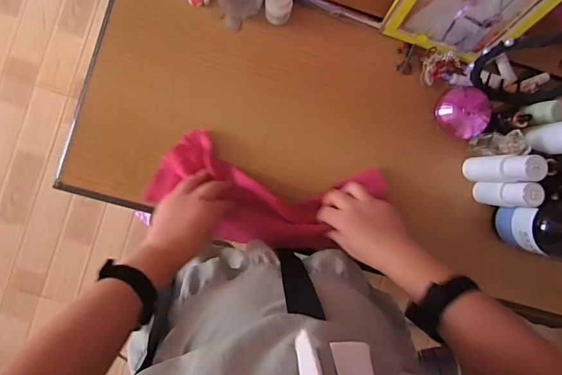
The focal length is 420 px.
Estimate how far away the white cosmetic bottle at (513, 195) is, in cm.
56.7
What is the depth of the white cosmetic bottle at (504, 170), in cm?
55.7
